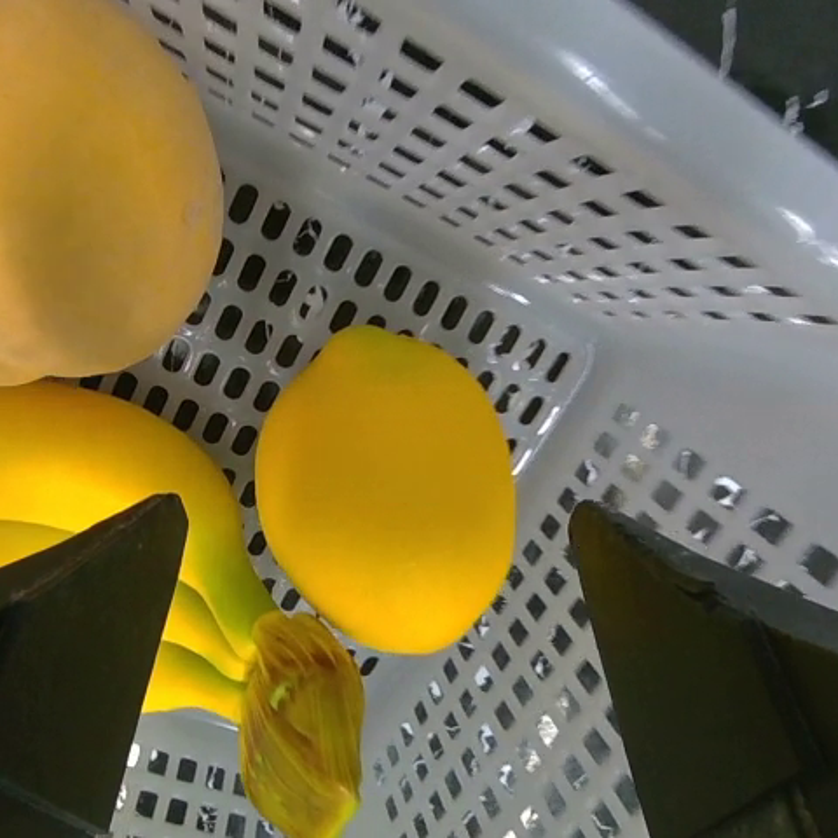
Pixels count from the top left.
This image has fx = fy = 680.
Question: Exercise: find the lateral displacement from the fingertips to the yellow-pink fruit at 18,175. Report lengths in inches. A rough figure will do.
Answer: left: 2in

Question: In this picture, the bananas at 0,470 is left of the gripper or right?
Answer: left

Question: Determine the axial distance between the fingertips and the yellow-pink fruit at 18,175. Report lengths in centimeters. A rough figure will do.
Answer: ~2cm

